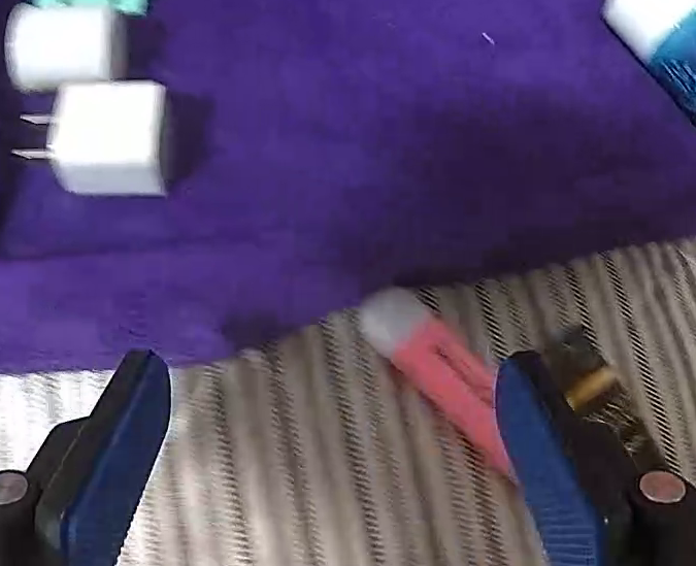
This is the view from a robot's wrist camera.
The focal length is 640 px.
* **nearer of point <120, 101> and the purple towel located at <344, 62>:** point <120, 101>
